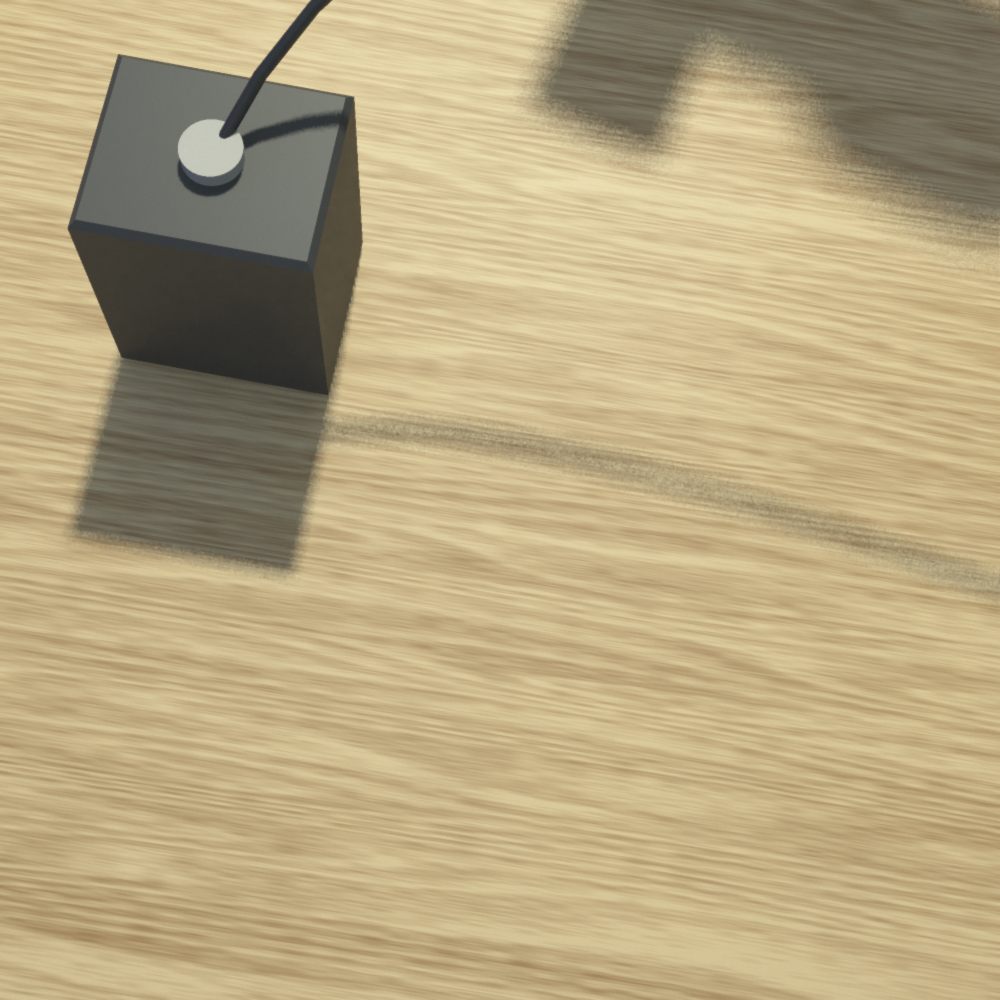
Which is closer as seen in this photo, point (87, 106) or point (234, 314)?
point (234, 314)

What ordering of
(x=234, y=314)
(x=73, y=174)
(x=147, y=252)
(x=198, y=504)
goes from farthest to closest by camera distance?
(x=73, y=174), (x=198, y=504), (x=234, y=314), (x=147, y=252)

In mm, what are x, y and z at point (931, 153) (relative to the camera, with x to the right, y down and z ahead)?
(147, -118, 555)

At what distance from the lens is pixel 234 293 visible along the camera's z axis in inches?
17.82

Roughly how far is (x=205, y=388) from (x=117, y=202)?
93 mm

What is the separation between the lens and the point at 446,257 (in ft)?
1.75

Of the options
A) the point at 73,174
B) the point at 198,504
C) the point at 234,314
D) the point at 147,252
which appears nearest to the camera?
the point at 147,252

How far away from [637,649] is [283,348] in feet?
0.46

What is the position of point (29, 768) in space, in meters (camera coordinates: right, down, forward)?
(-0.137, 0.078, 0.474)

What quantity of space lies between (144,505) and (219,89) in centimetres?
13.1

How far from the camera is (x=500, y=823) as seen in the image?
0.48 metres

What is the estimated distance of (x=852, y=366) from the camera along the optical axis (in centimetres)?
52.8

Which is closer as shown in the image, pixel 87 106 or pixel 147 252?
pixel 147 252

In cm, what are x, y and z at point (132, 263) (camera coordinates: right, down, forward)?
(-10.0, -6.5, 44.6)

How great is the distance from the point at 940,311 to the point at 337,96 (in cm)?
21.5

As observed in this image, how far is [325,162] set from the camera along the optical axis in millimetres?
440

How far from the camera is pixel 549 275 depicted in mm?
533

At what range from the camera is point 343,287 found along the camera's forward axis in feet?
1.65

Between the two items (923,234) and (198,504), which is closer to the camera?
(198,504)

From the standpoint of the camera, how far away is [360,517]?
503mm

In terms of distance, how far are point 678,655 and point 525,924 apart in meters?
0.09

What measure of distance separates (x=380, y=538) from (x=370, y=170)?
12.8 cm

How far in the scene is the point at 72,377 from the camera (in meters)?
0.51
